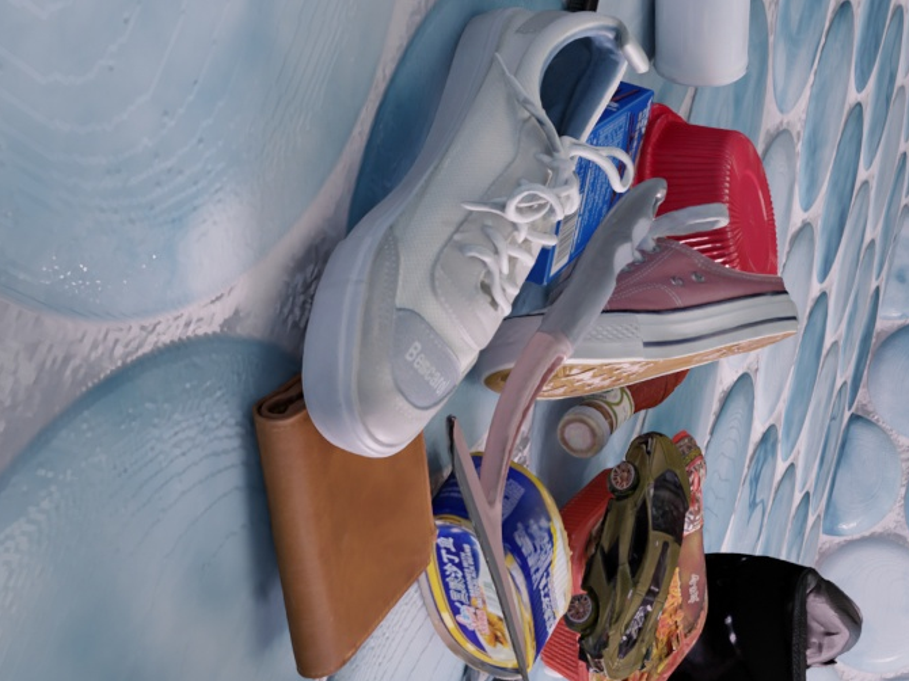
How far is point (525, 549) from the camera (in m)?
0.67
